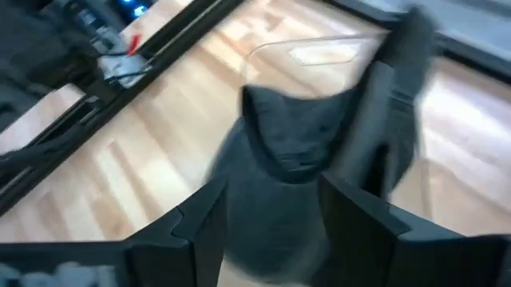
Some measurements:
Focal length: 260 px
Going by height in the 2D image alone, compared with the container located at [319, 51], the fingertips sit lower.
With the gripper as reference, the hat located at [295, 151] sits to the right.
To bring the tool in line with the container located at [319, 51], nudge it right.
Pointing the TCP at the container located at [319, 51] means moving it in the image up.
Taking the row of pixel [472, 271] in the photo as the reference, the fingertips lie above it.
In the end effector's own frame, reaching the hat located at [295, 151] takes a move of 0.033 m right, 0.048 m down and 0.155 m forward.
